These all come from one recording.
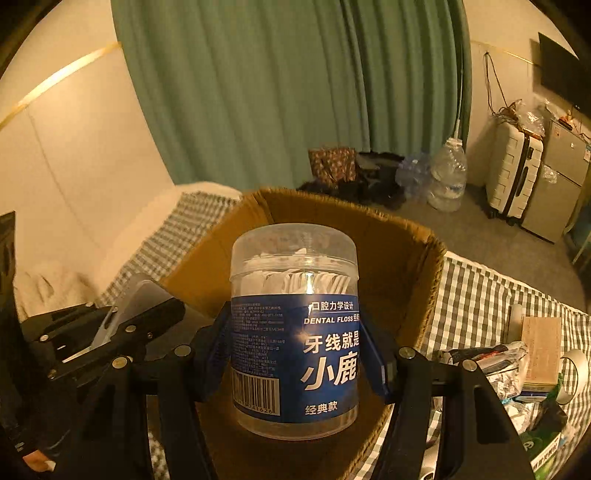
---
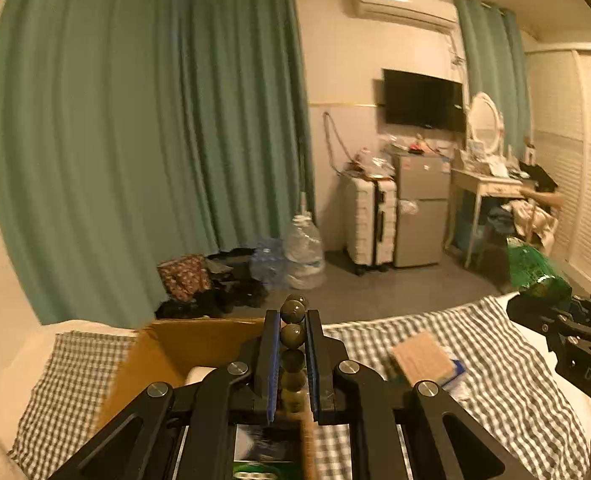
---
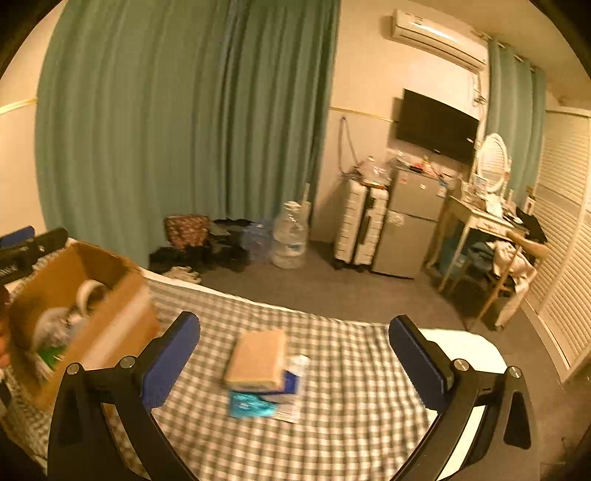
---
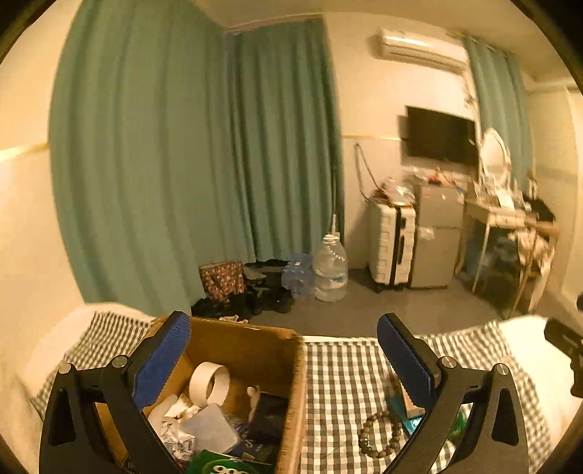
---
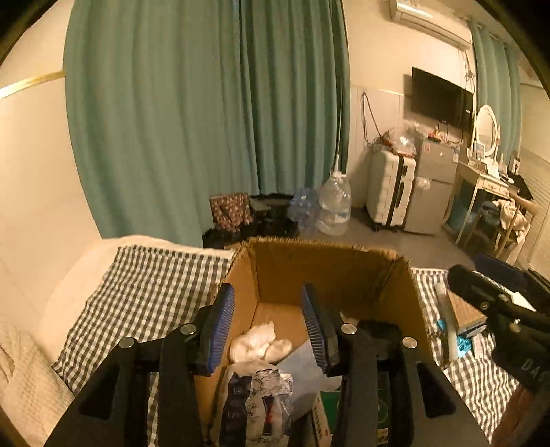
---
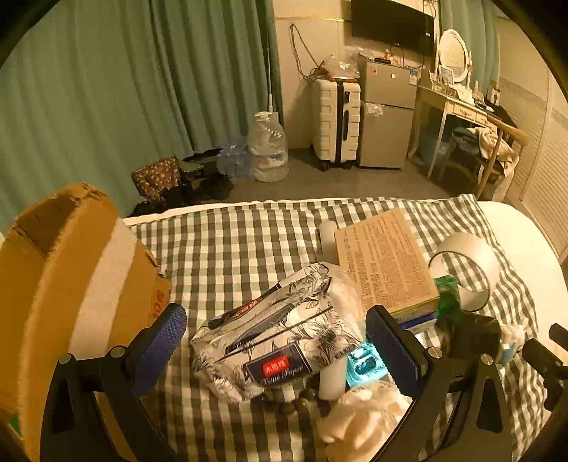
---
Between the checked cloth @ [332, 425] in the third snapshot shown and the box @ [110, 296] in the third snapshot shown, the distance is 13.5 inches.
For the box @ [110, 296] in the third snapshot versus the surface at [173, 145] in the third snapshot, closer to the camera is the box @ [110, 296] in the third snapshot.
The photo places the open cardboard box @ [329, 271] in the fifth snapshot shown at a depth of 11.0 inches.
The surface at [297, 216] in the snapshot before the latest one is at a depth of 61.0 inches.
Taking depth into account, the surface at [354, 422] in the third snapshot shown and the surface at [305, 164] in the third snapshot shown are 71.1 inches apart.
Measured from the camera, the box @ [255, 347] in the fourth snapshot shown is 11.1 inches away.
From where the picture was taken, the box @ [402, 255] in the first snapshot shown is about 7.9 inches away.
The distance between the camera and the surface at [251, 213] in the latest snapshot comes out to 10.3 inches.
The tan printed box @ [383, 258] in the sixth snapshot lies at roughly 6.4 inches from the camera.
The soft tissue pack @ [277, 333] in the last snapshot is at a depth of 5.1 inches.
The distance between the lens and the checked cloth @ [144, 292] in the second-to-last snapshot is 14.9 inches.
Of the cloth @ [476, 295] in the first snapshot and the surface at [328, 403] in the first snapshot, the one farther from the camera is the cloth @ [476, 295] in the first snapshot.
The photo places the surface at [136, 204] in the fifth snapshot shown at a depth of 28.5 inches.
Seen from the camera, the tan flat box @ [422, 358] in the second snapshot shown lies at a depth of 13.4 inches.
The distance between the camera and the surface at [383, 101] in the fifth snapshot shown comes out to 51.0 inches.
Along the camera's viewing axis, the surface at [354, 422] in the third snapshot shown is 9.8 inches out.
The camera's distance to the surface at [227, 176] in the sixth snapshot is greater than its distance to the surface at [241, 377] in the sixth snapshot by 49.0 inches.
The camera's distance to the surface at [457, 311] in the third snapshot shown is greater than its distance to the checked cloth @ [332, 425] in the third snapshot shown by 41.8 inches.
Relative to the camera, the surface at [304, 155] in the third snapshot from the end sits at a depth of 71.2 inches.
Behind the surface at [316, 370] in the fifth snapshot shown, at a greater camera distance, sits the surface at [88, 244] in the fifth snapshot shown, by 9.7 inches.
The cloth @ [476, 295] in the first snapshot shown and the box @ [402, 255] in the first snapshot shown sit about 7.0 inches from each other.
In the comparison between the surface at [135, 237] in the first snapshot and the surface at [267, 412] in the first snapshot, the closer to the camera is the surface at [267, 412] in the first snapshot.
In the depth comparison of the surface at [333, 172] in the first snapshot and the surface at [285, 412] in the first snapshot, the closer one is the surface at [285, 412] in the first snapshot.
